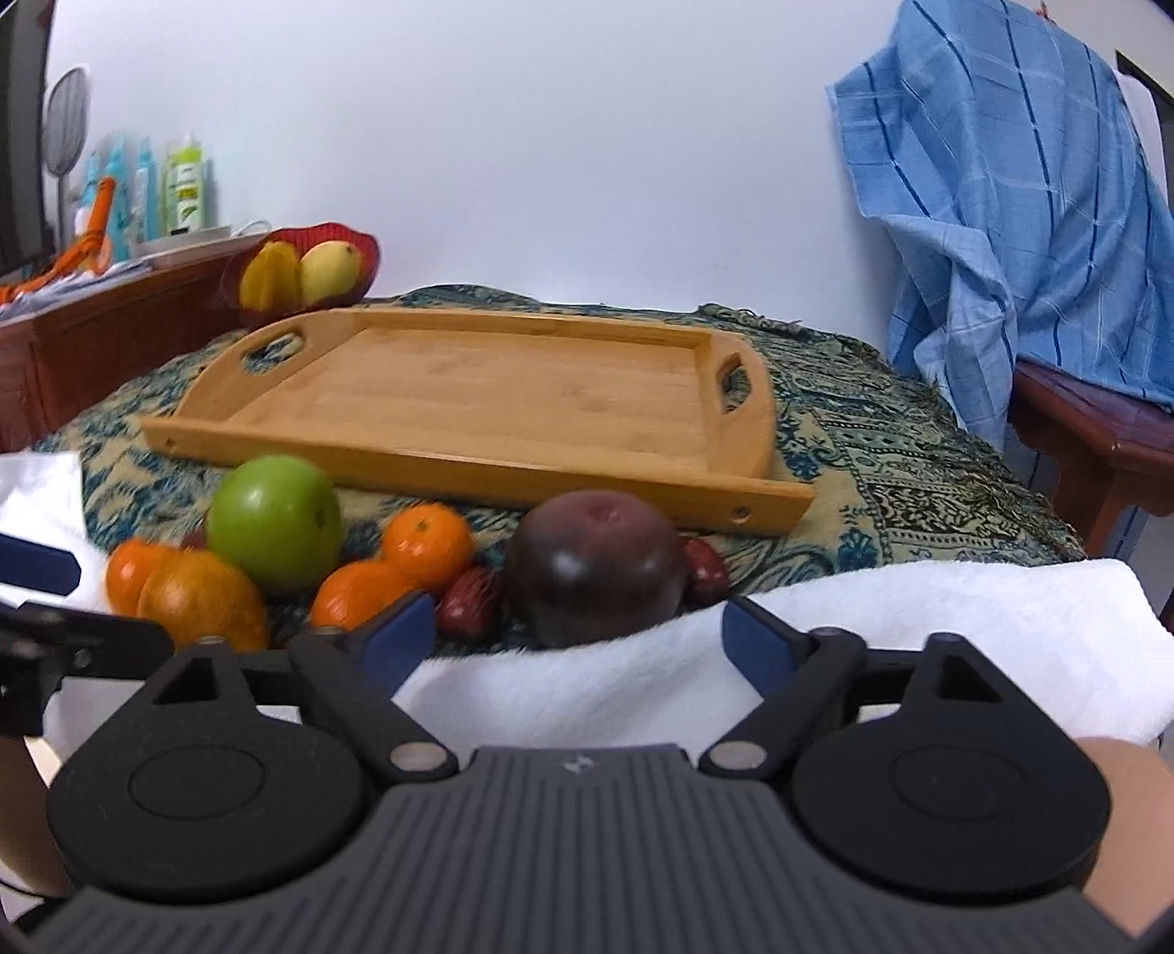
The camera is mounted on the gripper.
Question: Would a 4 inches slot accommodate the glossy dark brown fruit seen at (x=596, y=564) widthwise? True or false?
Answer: True

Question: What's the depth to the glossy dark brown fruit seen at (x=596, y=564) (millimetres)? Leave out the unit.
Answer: 172

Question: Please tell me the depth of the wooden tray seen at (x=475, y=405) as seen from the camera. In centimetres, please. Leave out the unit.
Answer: 33.0

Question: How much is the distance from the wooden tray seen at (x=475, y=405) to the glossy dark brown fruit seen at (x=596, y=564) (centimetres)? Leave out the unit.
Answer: 18.6

